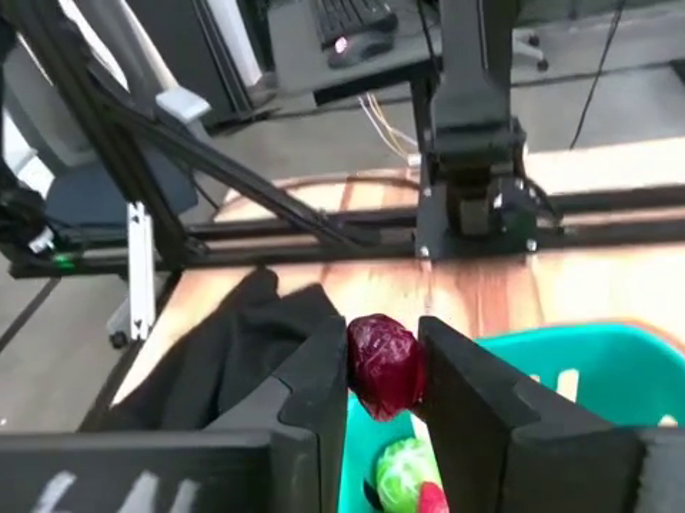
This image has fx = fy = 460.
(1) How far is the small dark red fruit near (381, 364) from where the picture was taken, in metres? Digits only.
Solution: 0.09
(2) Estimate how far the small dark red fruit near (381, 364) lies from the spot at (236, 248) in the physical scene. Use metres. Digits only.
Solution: 0.51
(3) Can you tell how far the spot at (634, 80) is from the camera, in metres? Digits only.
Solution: 2.43
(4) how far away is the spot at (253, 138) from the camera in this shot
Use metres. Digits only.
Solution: 2.85
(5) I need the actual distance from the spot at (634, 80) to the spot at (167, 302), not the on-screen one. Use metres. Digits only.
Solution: 2.76
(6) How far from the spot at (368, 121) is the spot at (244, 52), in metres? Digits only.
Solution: 1.21
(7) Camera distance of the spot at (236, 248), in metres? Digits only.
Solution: 0.58
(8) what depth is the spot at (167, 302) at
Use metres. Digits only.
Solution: 0.56
